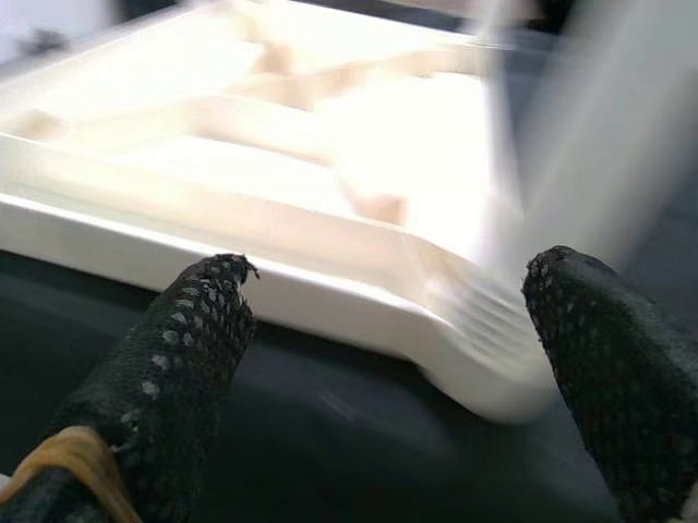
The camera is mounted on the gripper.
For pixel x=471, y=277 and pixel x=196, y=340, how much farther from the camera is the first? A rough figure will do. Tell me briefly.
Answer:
About 10cm.
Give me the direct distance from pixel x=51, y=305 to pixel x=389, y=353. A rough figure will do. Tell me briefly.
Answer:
Somewhere around 17cm.
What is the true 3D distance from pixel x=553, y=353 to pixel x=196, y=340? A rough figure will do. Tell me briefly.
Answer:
It's about 7cm.
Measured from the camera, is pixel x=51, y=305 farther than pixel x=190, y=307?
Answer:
yes
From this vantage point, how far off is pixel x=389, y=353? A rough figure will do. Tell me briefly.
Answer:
Roughly 19cm.
